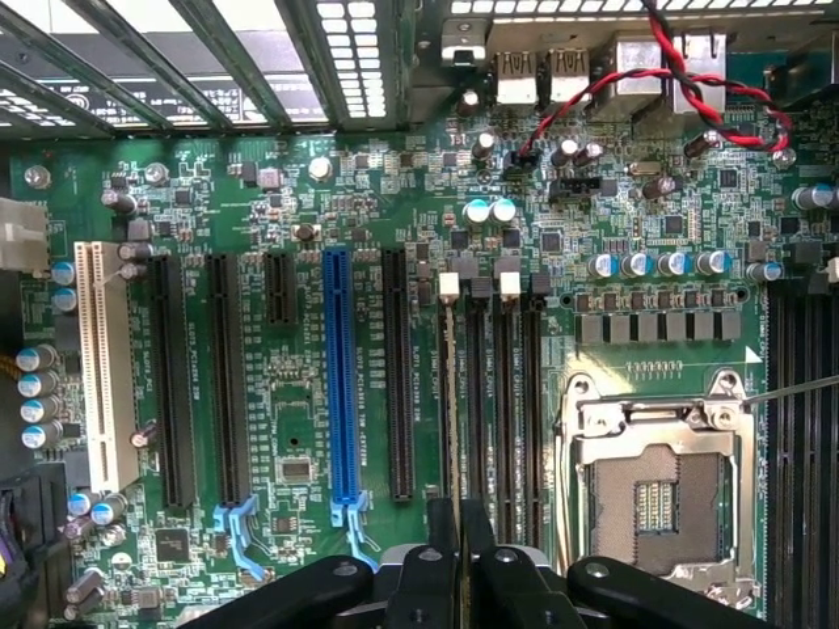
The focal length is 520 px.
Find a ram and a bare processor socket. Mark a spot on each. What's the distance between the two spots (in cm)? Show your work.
Ram: pixel (450, 393), depth ≈ 18.8 cm
Bare processor socket: pixel (654, 503), depth ≈ 19.4 cm
Difference across the image ≈ 8.9 cm
Depth difference = 19.4 − 18.8 = 0.6 cm
Straight-line distance = √(difference across the image² + depth difference²) = √(8.9² + 0.6²) = 8.9 cm
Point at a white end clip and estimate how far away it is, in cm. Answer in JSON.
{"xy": [450, 283], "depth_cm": 17.1}
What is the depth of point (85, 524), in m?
0.183
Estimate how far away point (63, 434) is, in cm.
18.7
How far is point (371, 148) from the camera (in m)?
0.186
